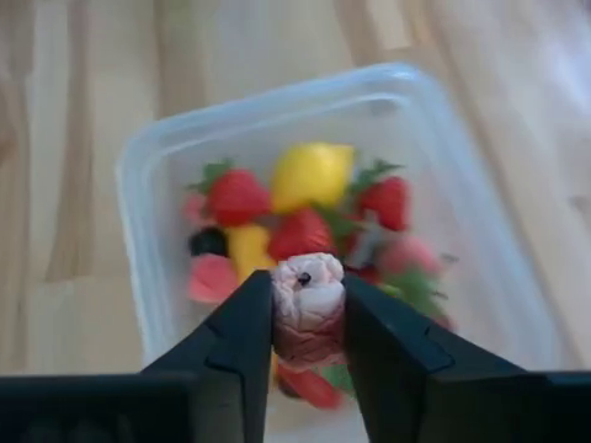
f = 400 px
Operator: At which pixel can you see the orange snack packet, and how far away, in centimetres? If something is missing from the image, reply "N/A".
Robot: N/A
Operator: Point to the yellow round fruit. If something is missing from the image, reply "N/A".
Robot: (x=313, y=172)
